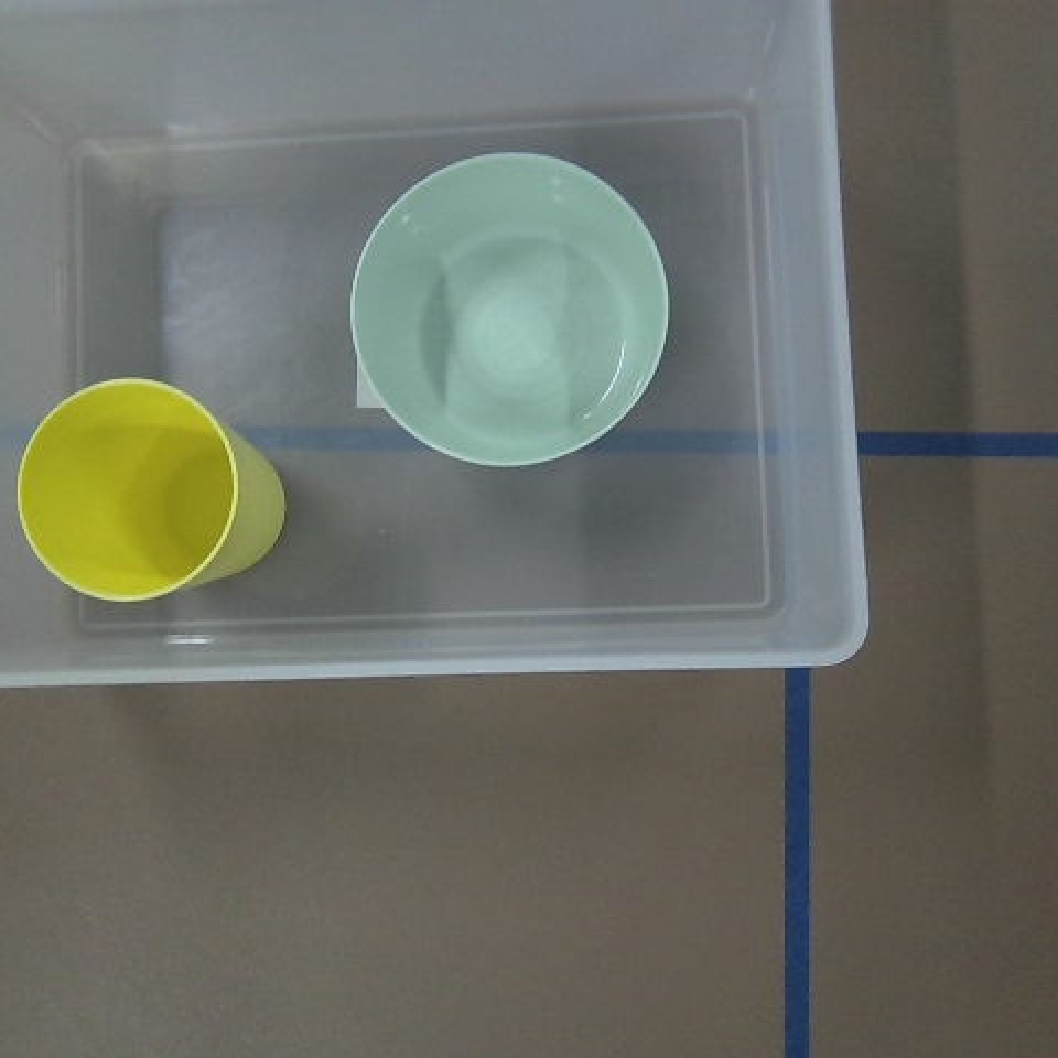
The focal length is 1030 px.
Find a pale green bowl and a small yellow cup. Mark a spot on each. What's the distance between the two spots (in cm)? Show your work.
Pale green bowl: pixel (512, 276), depth ≈ 42.8 cm
Small yellow cup: pixel (148, 501), depth ≈ 41.1 cm
Gap across the image ≈ 17.3 cm
Depth gap = 42.8 - 41.1 = 1.7 cm
Distance = √(gap across the image² + depth gap²) = √(17.3² + 1.7²) = 17.4 cm
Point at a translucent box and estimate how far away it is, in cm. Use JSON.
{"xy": [128, 186], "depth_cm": 44.0}
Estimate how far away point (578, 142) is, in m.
0.433
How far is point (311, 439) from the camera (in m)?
0.430
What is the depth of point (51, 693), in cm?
42.8
